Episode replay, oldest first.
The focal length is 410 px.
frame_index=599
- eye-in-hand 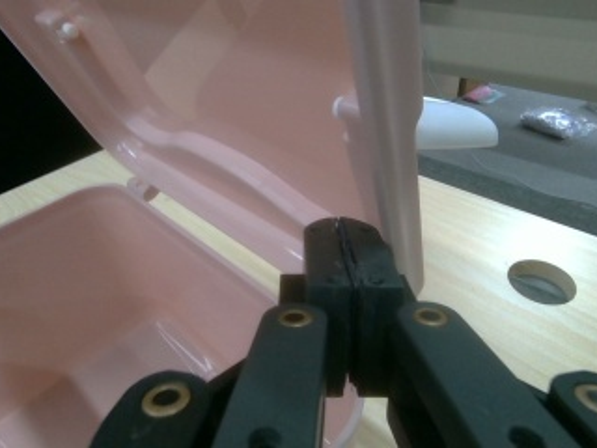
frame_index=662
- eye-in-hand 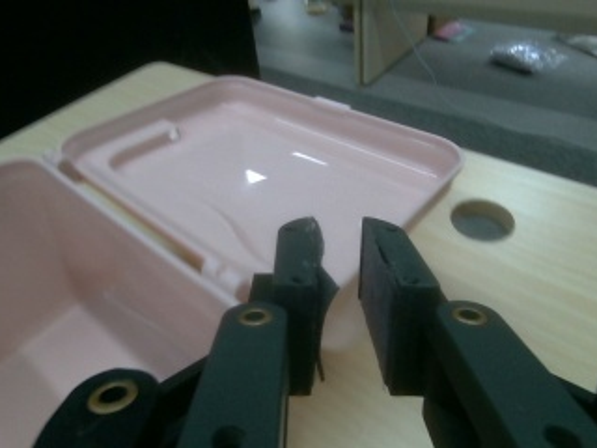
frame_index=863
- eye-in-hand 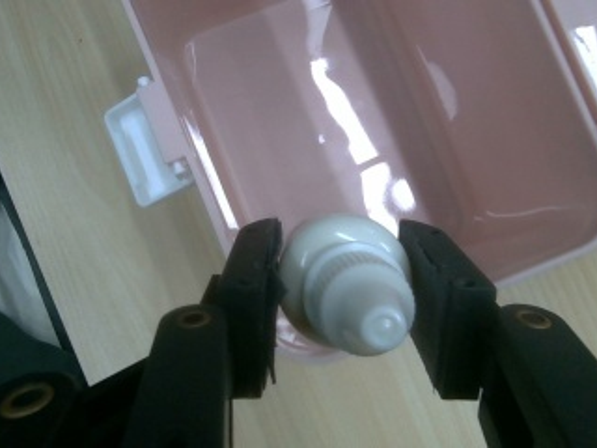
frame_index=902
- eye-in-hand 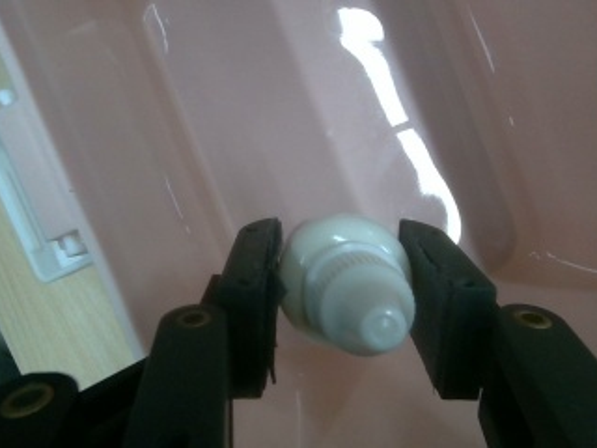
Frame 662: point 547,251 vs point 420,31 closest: point 547,251
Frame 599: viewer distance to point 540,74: 129.9 cm
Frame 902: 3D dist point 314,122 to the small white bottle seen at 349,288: 15.6 cm
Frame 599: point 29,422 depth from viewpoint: 25.9 cm
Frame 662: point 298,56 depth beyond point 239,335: 198.0 cm
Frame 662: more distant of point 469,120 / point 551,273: point 469,120
